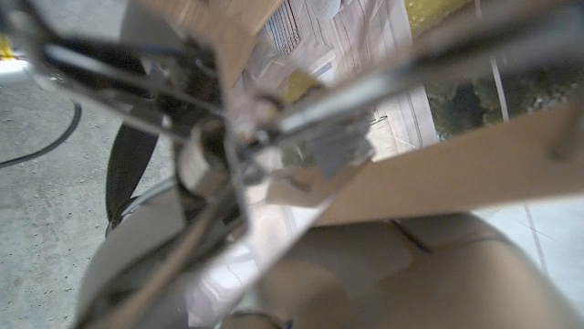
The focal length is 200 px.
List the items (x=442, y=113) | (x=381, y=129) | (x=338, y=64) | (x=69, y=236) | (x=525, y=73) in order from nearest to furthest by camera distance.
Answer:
(x=525, y=73) → (x=442, y=113) → (x=381, y=129) → (x=338, y=64) → (x=69, y=236)

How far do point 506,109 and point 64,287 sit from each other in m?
0.93

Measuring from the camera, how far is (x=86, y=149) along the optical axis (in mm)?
556

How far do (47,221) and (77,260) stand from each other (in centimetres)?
11.3

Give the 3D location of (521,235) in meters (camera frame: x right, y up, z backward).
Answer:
(0.276, -0.071, -0.240)

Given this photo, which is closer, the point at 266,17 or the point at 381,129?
the point at 381,129

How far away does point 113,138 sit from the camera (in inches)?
23.27

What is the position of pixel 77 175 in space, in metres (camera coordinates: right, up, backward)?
(-0.561, -0.016, -0.541)

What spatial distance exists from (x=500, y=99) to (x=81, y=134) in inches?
34.19

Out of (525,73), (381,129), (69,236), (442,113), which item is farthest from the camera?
(69,236)

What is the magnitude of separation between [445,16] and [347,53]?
0.18m

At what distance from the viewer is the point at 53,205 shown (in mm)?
514

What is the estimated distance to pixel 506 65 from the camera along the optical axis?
23.3 cm

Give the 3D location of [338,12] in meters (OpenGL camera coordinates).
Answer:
(0.107, 0.300, -0.422)

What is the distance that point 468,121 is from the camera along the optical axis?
0.27 meters

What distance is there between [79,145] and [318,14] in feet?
2.25

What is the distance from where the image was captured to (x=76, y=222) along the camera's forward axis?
0.53 meters

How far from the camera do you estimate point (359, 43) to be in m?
0.40

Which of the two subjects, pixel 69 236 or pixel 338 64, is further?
pixel 69 236

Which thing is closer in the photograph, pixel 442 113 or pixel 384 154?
pixel 442 113

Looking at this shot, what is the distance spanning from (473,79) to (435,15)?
0.333 feet

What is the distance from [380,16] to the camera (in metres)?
0.35

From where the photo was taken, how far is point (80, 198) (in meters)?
0.54
